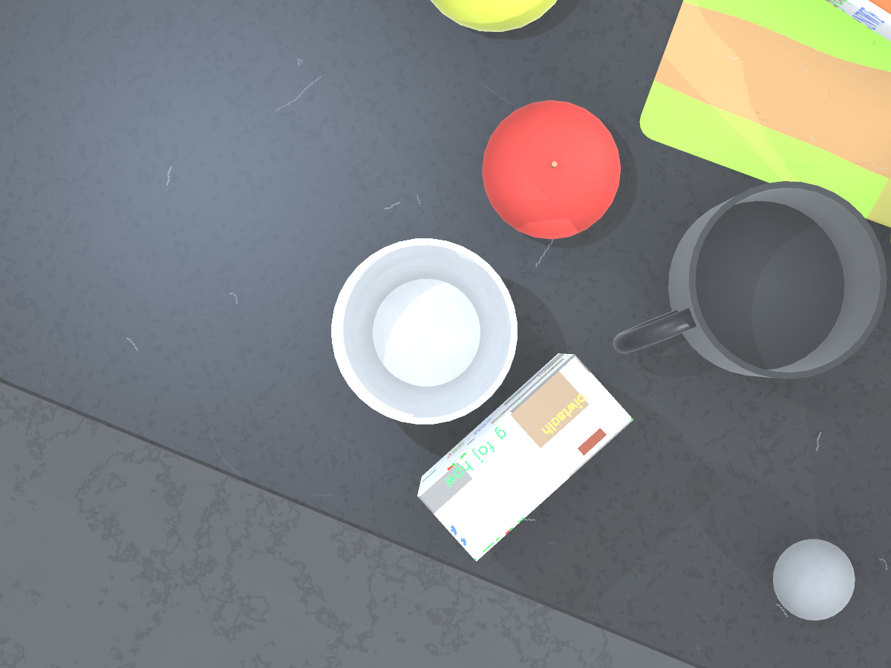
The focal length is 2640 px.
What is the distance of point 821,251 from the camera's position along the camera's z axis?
1312mm

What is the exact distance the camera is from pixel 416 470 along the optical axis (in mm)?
1316

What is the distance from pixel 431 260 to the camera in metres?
1.251

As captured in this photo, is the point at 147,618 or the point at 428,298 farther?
the point at 147,618

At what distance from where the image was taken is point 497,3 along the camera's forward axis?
1.255 metres

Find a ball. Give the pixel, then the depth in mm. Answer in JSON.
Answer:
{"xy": [814, 580], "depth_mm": 1275}

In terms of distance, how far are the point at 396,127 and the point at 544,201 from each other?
3.98 inches

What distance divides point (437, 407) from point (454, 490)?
100 millimetres

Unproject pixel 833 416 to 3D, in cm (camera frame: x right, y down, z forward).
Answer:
(19.4, 4.1, 131.5)

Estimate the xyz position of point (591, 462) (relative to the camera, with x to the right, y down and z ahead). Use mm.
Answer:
(73, 64, 1315)

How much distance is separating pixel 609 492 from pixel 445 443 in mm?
85

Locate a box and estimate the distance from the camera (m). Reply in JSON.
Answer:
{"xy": [521, 453], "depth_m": 1.141}

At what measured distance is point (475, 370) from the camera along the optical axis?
128.1 centimetres

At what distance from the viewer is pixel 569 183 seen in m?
1.255

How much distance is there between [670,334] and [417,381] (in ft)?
0.500

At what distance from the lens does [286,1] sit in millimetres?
1317

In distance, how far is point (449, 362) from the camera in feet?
4.304

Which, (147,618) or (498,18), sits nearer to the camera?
(498,18)
